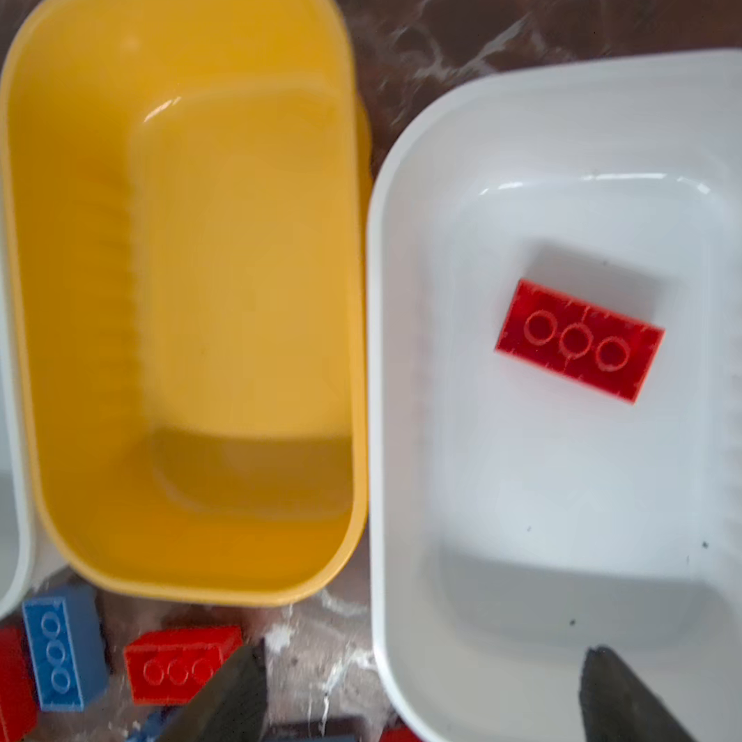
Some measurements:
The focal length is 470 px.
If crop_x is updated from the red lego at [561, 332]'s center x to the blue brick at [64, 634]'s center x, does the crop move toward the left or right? left
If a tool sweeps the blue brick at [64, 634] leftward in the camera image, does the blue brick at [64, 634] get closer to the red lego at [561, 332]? no
